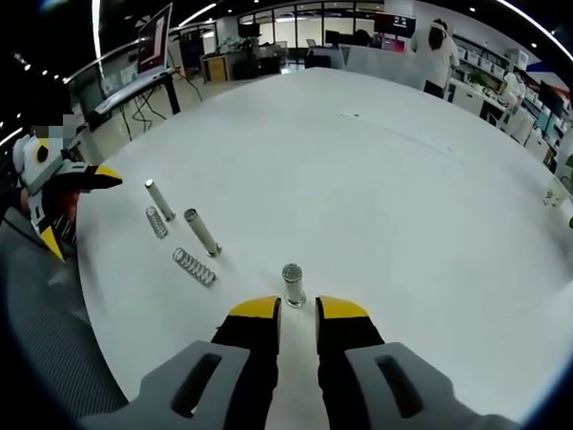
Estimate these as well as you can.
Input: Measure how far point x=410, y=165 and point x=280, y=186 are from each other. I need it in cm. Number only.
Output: 21
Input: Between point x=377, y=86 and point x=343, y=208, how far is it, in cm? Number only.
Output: 71
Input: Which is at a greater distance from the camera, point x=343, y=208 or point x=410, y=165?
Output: point x=410, y=165
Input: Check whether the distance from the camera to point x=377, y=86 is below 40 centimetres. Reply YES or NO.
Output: NO
